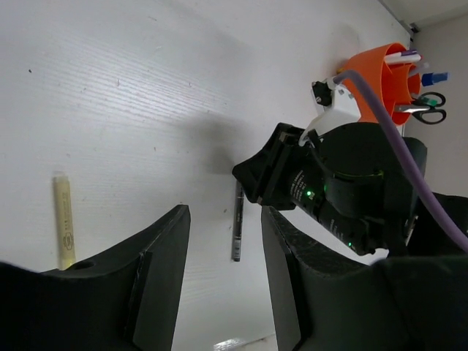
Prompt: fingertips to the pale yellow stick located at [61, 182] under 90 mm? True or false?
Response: False.

